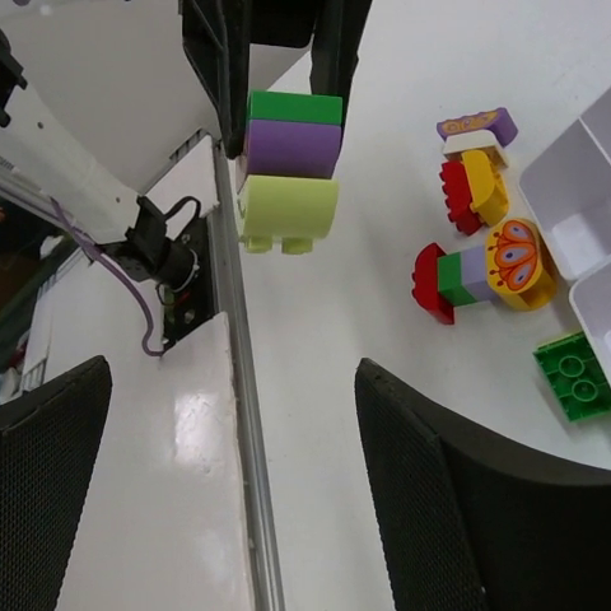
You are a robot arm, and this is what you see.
After the wrist spins the camera half a turn around its viewing axis, where would the green lego seen at (568,362) be relative to the purple brick seen at (294,149): right or left? Answer: left
Is the x-value of the green lego seen at (568,362) larger than that of the purple brick seen at (294,149) in the image? Answer: yes
If paint floods the photo upward from the bottom, does the green lego seen at (568,362) stay clear of it longer than the green brick seen at (266,105)? Answer: no
